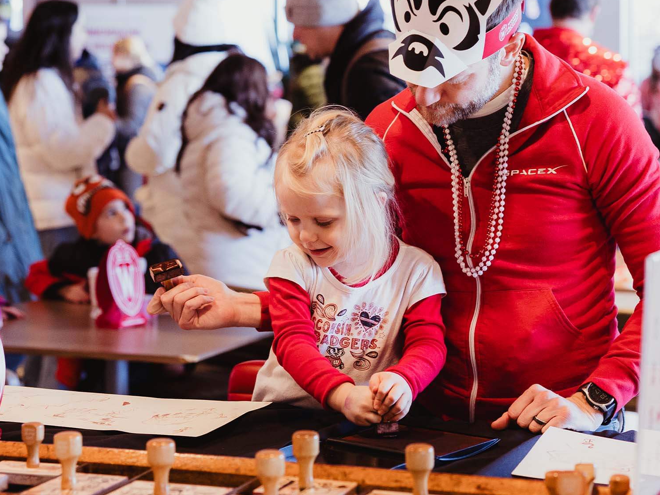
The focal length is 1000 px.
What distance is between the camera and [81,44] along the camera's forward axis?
4932 mm

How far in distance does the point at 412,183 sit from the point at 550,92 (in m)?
0.29

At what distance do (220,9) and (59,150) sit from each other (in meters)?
0.99

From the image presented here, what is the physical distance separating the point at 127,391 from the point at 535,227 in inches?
79.8

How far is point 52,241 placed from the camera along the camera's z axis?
460cm

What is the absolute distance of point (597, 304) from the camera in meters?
1.72

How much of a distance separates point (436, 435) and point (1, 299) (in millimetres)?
2404

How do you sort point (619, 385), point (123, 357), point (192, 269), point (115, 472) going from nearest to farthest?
1. point (115, 472)
2. point (619, 385)
3. point (123, 357)
4. point (192, 269)

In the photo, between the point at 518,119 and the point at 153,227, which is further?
the point at 153,227

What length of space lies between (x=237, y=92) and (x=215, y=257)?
0.62 meters

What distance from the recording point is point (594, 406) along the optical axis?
154 cm

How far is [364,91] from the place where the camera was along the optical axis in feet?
10.3

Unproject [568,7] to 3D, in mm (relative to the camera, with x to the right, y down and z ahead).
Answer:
(973, -978, 4037)

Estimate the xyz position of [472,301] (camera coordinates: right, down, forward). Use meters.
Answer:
(0.25, 0.09, 1.73)

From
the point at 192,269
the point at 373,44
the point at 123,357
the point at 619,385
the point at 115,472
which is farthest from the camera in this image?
the point at 192,269

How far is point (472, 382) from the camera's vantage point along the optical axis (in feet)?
5.66

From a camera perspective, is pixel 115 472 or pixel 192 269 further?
pixel 192 269

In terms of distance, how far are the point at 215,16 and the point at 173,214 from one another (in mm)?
844

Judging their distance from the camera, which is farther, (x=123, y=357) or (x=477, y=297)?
(x=123, y=357)

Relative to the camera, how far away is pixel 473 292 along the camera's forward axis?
1.73 metres

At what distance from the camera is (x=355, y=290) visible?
1.69 m

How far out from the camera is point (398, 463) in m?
1.28

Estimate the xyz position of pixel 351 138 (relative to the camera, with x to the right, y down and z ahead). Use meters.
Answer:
(0.04, -0.18, 1.64)
